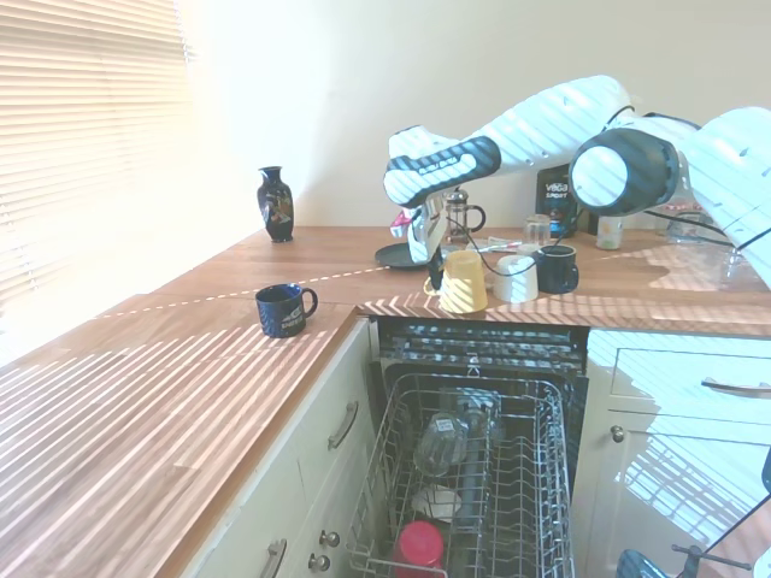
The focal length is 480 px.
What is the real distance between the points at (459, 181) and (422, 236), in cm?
20.8
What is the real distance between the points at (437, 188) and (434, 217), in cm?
21.2
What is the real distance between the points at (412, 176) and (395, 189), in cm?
4.6
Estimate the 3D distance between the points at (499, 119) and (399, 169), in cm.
19.7
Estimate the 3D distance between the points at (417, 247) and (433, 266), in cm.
11.4
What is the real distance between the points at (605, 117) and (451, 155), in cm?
23.0
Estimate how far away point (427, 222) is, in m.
0.986
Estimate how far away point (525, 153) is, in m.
0.694
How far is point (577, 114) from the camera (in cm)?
60.8
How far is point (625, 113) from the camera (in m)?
0.602
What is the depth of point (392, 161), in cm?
85.4
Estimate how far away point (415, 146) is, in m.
0.931
